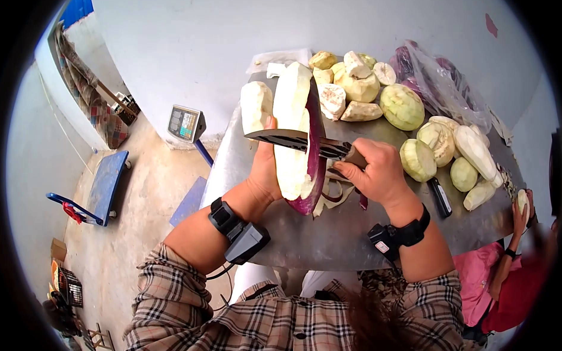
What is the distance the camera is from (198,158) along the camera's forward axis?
1.360 metres

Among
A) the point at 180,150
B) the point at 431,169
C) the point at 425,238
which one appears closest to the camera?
the point at 425,238

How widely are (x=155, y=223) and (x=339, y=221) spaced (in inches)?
54.15

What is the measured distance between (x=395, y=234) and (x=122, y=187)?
209.6 centimetres

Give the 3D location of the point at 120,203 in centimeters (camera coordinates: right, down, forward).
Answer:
(-157.9, 27.2, 125.4)

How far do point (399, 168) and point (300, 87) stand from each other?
0.180 meters

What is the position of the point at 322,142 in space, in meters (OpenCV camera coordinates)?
(0.053, -0.043, 0.228)

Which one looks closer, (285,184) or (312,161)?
(312,161)

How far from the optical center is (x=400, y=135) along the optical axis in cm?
41.9

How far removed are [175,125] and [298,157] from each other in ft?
2.554

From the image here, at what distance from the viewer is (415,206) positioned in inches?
8.40

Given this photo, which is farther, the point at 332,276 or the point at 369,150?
the point at 332,276

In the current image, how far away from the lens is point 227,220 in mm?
241

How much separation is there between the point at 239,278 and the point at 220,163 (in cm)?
44.1

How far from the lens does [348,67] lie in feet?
1.282

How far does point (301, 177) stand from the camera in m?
0.229

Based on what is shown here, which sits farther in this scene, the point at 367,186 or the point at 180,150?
the point at 180,150

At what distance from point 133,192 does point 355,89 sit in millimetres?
1821

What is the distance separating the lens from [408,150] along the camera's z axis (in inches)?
12.51

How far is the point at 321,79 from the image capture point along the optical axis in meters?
0.461

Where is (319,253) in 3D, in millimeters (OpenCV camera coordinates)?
(66, 132, 286)

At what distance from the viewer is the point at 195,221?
244 mm

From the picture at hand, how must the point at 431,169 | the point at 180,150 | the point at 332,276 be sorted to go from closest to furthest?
1. the point at 431,169
2. the point at 332,276
3. the point at 180,150
